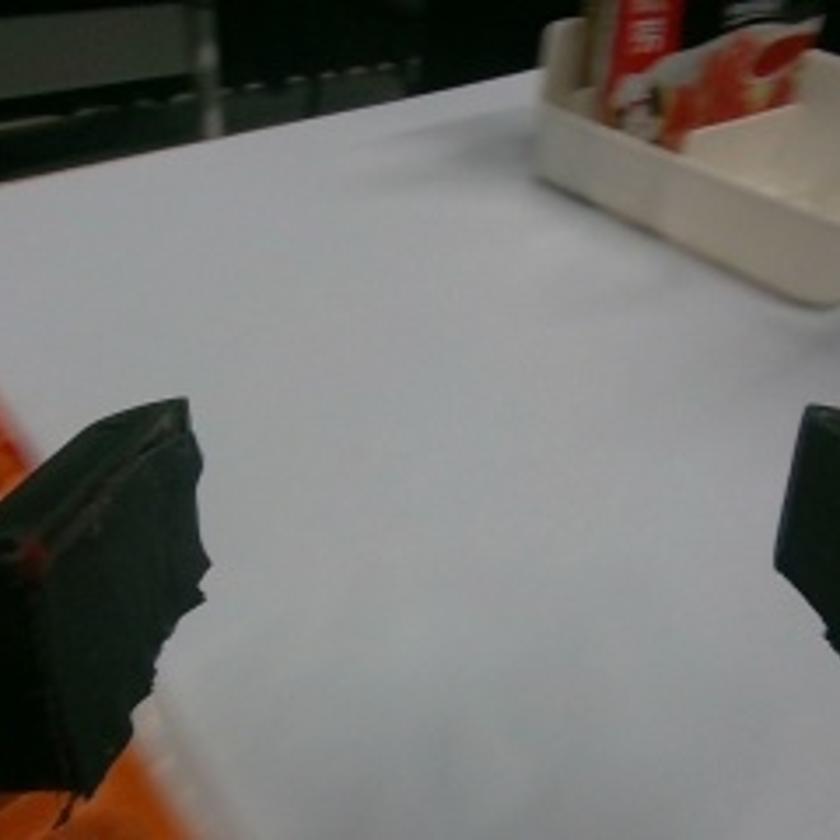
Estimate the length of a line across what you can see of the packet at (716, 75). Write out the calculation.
Actual size ≈ 12.3 cm
Endpoints: (593, 75), (792, 75)
Apparent size = 792 − 593 = 199 px
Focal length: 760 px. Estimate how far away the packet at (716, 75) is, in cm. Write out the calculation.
Distance = focal length × actual size / apparent size = 760 × 12.3 / 199 = 47.0 cm
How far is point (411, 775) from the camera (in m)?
0.200
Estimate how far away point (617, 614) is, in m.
0.246
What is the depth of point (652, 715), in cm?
22.0
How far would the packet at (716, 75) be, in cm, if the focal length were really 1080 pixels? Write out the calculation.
Distance = focal length × actual size / apparent size = 1080 × 12.3 / 199 = 66.8 cm
